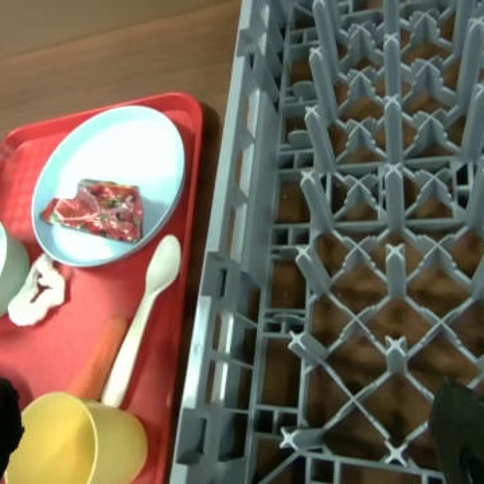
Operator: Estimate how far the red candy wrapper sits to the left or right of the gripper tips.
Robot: 4.7 inches to the left, approximately.
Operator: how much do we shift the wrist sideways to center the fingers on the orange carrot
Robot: About 4.6 inches to the left.
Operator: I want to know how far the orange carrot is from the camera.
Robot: Its depth is about 14.3 inches.
